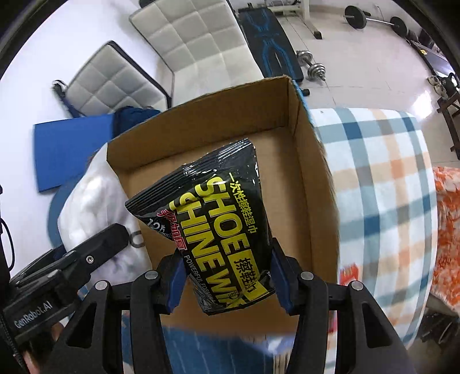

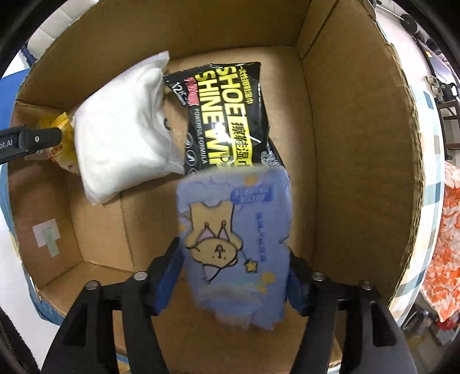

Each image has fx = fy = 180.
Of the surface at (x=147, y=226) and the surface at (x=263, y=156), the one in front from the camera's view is the surface at (x=263, y=156).
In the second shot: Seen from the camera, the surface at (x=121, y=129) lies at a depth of 0.126m.
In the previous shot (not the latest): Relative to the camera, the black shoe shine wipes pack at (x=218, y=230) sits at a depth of 0.092m.
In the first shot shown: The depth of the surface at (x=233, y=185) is 0.089m.
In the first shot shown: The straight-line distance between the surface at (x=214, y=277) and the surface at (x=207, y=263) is 0.011m.
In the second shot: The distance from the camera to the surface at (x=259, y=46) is 0.140m.
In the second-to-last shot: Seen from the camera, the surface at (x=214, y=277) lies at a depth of 0.098m.
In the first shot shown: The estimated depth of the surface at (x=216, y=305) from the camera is 0.106m.
